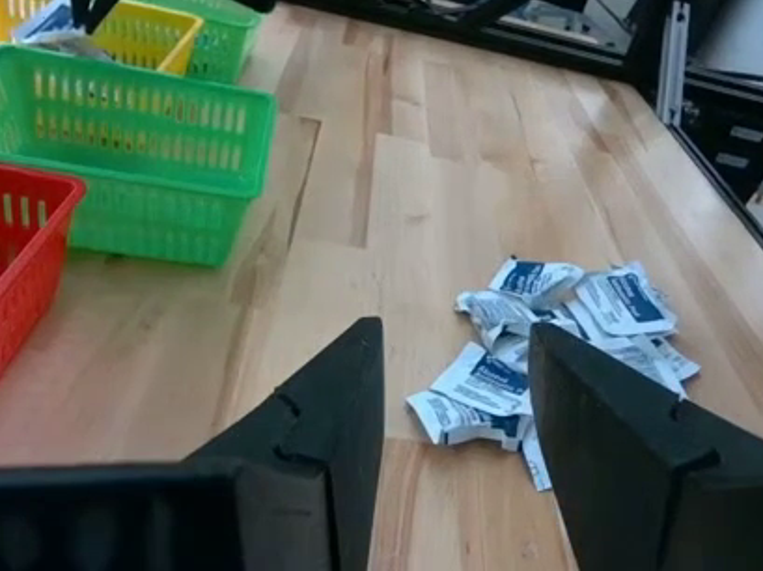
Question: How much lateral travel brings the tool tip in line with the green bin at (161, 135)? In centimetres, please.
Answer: left: 16.5

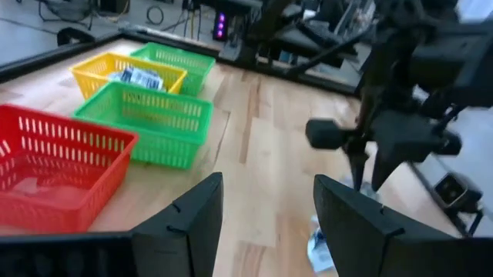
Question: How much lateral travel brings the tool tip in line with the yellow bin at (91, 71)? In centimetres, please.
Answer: left: 28.5

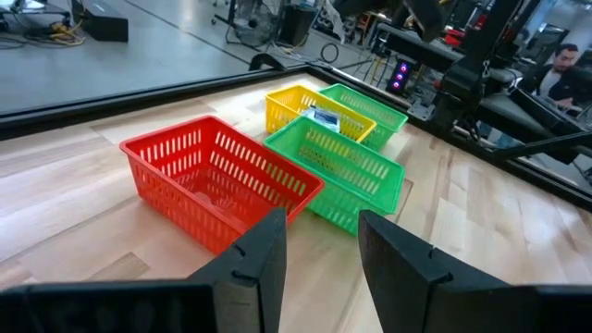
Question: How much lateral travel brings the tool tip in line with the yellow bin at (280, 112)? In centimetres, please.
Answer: left: 3.9

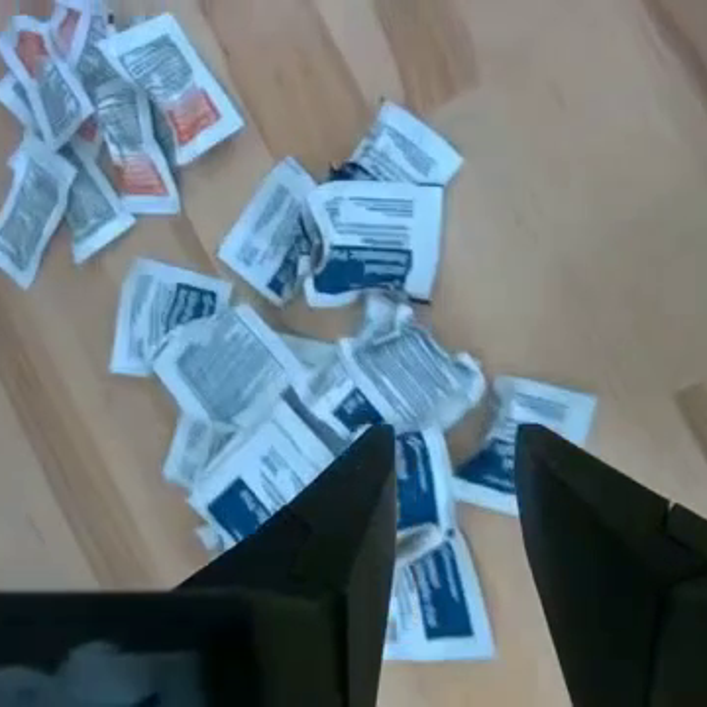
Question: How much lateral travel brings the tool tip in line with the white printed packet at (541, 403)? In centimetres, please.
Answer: right: 3.7

